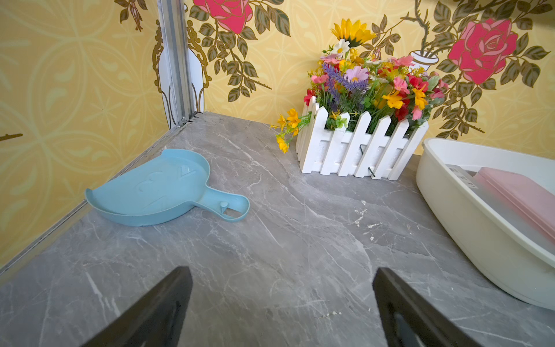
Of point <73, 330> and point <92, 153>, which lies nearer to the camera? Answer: Point <73, 330>.
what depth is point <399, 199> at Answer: ~13.7 inches.
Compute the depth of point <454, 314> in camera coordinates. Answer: ~8.2 inches.
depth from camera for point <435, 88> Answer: ~12.3 inches.
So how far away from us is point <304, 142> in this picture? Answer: ~14.2 inches.
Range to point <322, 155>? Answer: ~13.8 inches.
